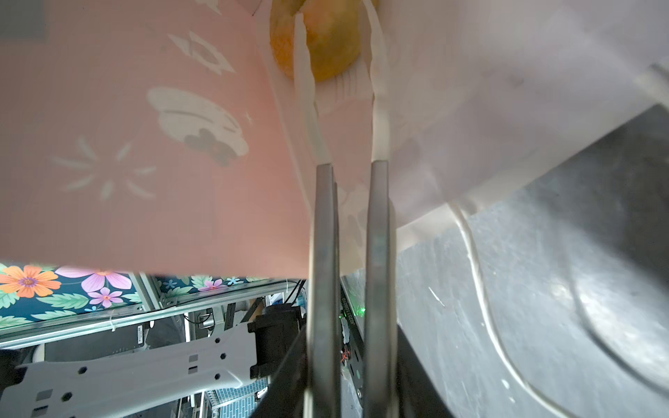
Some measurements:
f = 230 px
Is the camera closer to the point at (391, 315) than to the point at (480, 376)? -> Yes
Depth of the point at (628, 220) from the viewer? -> Somewhere near 8.8 cm.
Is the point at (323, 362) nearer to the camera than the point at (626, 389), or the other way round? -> That's the point at (323, 362).
